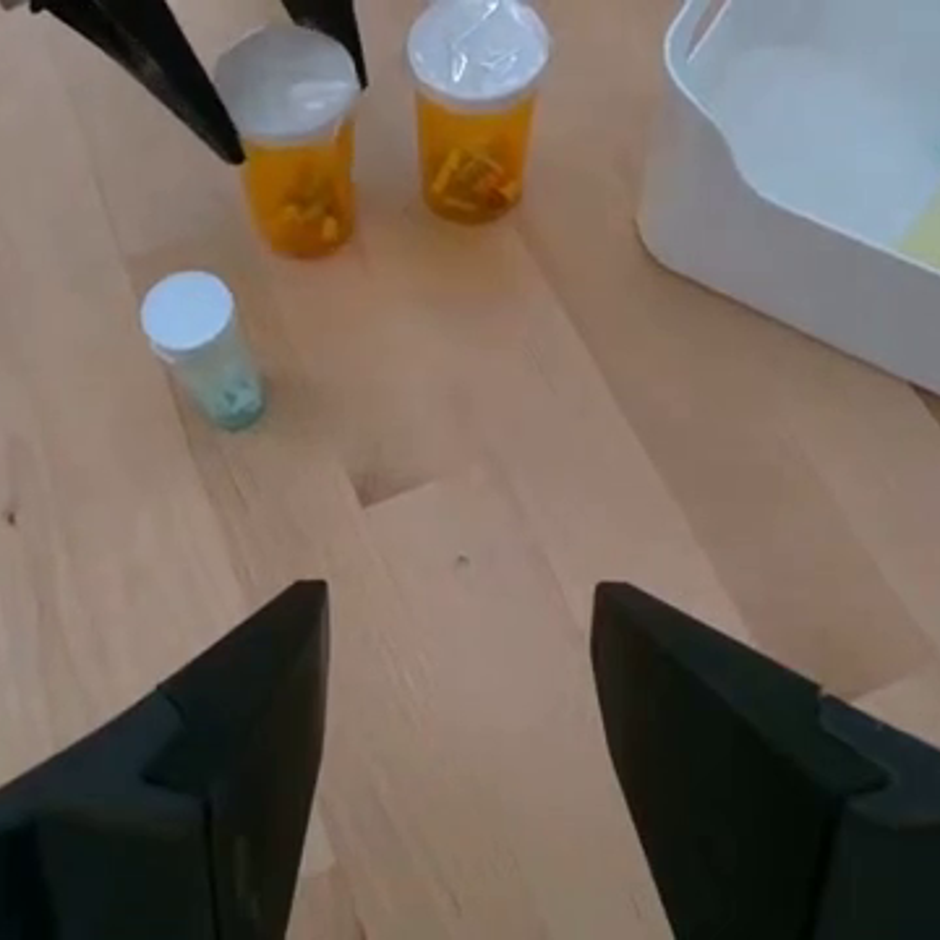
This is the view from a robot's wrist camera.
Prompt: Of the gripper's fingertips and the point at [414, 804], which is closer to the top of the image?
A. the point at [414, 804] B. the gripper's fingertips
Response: B

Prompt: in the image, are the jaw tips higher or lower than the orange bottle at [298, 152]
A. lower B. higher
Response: A

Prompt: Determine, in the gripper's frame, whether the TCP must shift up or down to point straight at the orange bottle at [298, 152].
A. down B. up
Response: B

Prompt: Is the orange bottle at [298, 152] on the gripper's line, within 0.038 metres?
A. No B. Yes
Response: A

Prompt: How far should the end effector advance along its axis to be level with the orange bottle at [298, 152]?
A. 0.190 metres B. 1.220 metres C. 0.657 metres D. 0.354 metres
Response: A

